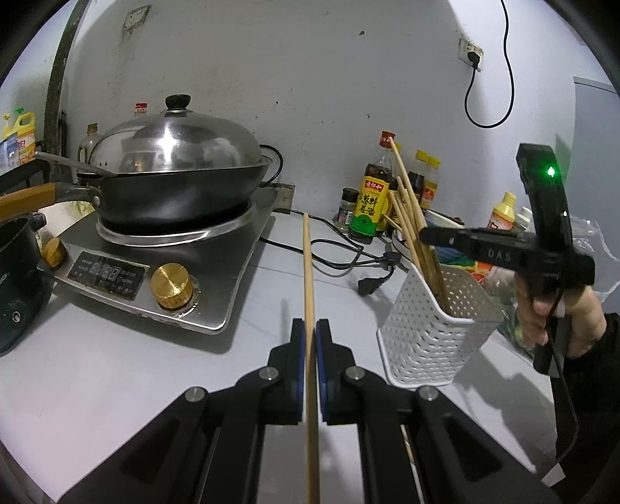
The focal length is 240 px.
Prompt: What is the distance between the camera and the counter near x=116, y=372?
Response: It's roughly 0.175 meters from the lens.

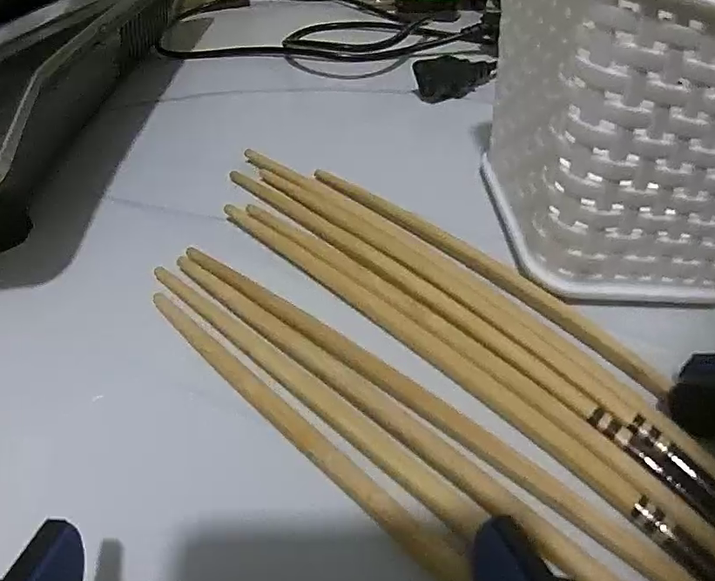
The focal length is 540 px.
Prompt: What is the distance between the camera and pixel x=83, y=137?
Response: It's roughly 0.300 meters from the lens.

